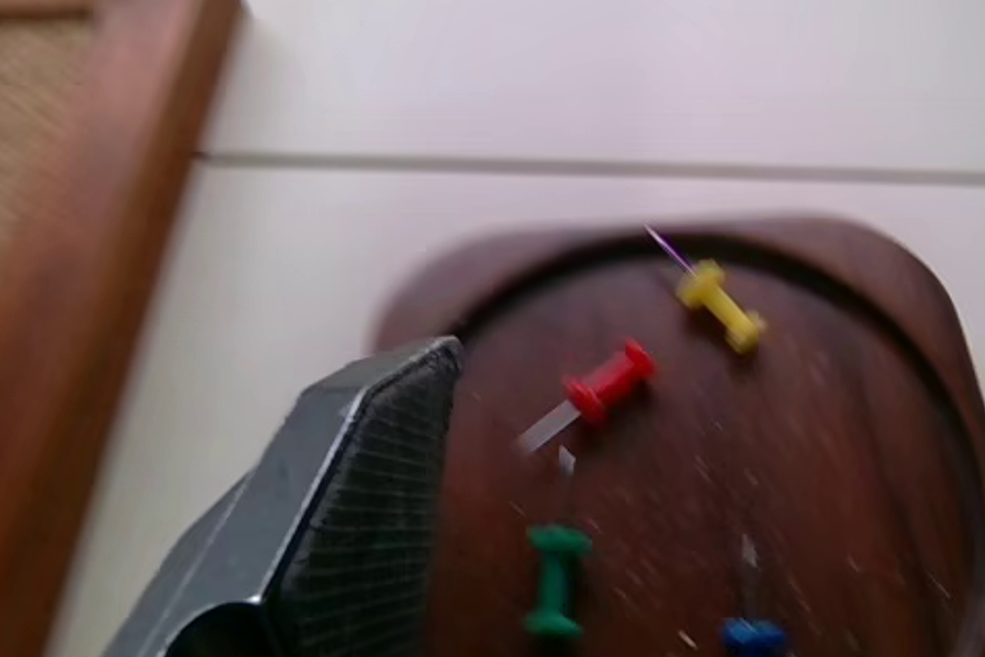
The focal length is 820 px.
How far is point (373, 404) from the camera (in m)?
0.075
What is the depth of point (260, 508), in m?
0.061
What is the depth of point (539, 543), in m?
0.145
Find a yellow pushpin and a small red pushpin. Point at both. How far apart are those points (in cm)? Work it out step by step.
Yellow pushpin: pixel (701, 287), depth ≈ 17.2 cm
Small red pushpin: pixel (591, 396), depth ≈ 15.9 cm
Offset in the image plane ≈ 3.1 cm
Depth offset = 17.2 − 15.9 = 1.3 cm
Total distance = √(offset in the image plane² + depth offset²) = √(3.1² + 1.3²) = 3.4 cm
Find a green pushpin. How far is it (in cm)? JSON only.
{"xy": [564, 545], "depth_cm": 14.5}
